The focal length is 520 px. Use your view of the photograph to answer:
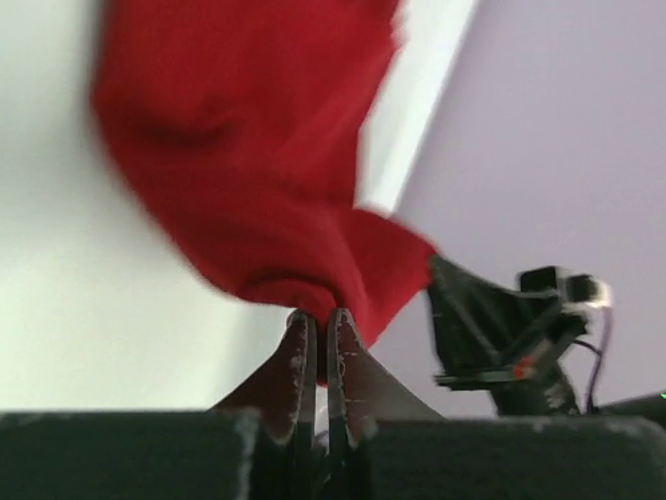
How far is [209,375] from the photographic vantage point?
1.068 feet

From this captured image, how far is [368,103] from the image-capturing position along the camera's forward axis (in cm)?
35.5

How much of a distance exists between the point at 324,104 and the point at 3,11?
0.196m

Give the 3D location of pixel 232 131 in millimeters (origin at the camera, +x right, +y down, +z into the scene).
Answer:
(-42, -49, 216)

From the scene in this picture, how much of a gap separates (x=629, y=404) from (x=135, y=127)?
14.50 inches

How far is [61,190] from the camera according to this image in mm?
155

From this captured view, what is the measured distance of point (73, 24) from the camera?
5.36 inches

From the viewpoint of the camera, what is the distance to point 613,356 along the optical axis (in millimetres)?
663

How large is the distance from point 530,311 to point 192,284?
9.52 inches

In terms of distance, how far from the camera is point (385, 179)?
0.565 m

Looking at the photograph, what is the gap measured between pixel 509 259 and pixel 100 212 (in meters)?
0.610

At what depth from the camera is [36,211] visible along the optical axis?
149 millimetres

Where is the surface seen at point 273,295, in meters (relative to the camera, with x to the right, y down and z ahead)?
(-0.019, 0.015, 0.170)

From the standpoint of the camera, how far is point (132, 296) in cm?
21.2

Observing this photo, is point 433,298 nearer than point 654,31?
Yes

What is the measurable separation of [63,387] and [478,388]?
0.267 metres

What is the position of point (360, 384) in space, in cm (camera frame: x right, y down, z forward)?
(0.5, 2.3, 9.0)

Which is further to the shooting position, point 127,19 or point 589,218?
point 589,218

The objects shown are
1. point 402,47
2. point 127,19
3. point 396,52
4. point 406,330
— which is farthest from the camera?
point 406,330

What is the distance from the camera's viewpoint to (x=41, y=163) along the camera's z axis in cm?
14.5

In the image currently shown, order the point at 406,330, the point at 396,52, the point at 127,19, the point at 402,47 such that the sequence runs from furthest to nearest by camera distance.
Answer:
1. the point at 406,330
2. the point at 402,47
3. the point at 396,52
4. the point at 127,19

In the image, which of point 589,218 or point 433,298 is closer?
point 433,298

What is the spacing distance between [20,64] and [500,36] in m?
0.660
